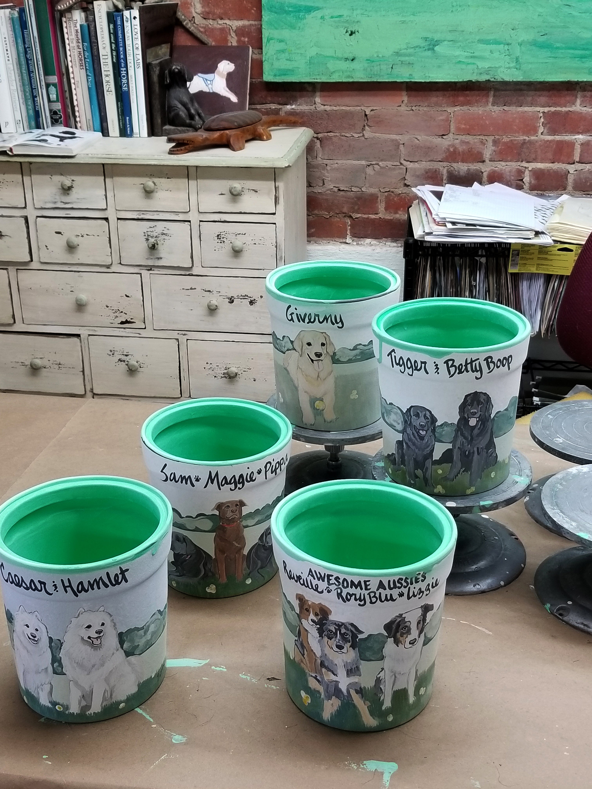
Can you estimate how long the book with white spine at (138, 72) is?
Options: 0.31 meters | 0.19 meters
0.31 meters
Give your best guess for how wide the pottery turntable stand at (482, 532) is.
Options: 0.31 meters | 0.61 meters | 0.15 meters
0.15 meters
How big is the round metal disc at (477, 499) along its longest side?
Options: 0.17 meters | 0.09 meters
0.17 meters
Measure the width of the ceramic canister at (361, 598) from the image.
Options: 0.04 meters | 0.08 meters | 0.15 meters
0.15 meters
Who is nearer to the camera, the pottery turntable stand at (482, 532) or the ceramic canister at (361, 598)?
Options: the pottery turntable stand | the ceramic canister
the ceramic canister
